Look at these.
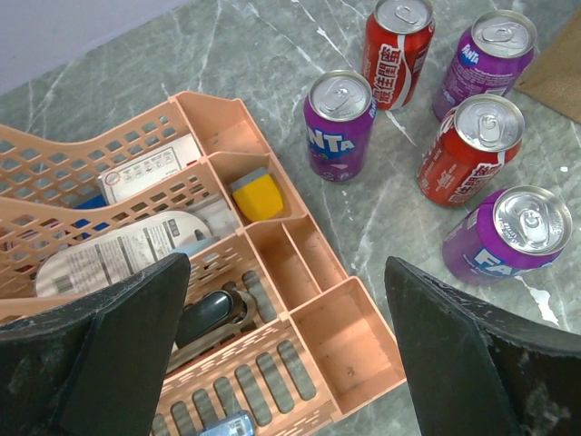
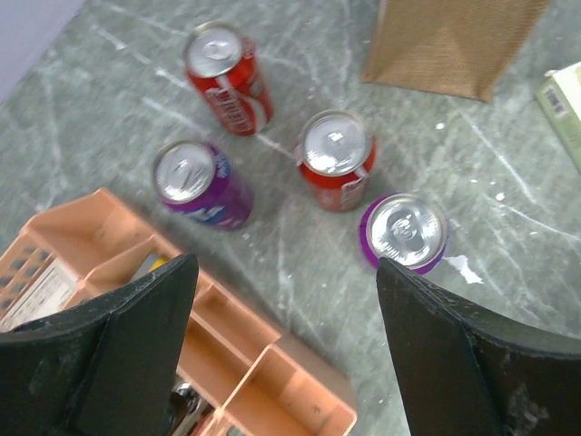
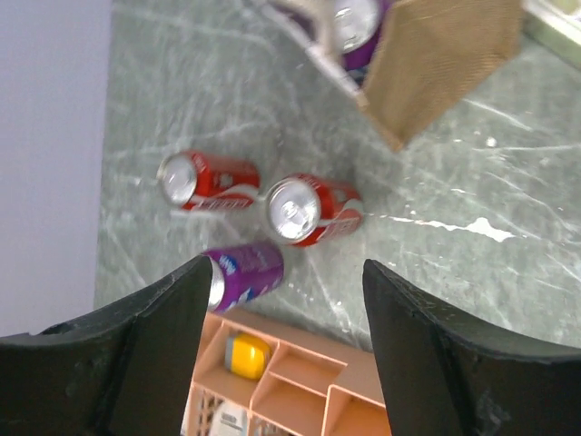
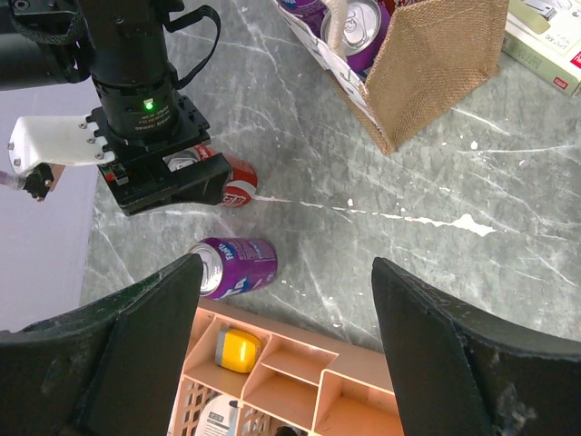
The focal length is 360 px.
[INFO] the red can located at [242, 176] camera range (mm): 431
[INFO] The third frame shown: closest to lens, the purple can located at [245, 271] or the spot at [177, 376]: spot at [177, 376]
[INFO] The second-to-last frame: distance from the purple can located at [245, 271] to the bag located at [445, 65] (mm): 261
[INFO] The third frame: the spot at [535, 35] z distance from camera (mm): 304
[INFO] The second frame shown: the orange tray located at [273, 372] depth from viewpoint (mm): 351
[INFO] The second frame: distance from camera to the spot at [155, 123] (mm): 426
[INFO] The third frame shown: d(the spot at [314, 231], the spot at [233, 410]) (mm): 292
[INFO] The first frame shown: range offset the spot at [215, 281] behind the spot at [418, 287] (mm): 265
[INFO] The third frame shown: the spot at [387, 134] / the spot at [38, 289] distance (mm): 554
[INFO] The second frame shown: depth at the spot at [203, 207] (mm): 290
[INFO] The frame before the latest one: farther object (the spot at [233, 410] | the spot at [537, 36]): spot at [233, 410]
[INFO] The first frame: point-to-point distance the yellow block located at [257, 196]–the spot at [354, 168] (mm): 106
